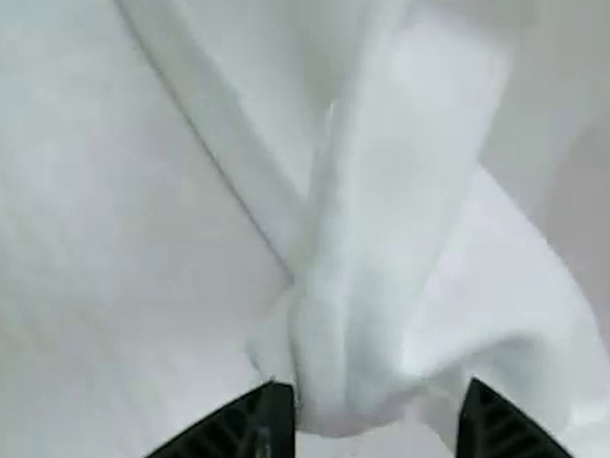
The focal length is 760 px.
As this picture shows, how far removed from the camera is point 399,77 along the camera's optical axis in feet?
0.445

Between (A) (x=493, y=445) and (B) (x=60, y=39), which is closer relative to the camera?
(A) (x=493, y=445)

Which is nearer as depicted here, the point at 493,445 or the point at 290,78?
the point at 493,445

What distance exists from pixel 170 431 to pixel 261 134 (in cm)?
8.8

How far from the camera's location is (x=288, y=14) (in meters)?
0.195

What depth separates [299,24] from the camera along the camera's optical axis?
195 mm

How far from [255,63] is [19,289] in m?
0.092

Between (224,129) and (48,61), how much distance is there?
5.0 centimetres

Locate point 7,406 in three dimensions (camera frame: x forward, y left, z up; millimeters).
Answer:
(225, 88, -52)

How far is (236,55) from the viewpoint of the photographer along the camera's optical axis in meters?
0.199

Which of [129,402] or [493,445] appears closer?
[493,445]

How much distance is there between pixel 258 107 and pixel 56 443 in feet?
0.377

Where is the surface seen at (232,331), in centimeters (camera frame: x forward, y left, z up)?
(20.9, 2.0, -2.8)

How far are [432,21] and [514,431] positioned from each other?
0.236ft

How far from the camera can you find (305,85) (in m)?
0.196

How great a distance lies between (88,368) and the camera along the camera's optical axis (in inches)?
8.62

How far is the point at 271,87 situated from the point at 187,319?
0.219 ft

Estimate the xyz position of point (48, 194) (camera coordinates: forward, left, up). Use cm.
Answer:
(21.4, 7.0, 0.9)

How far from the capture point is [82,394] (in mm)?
220

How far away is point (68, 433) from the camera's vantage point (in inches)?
8.78

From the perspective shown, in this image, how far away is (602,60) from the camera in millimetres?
176
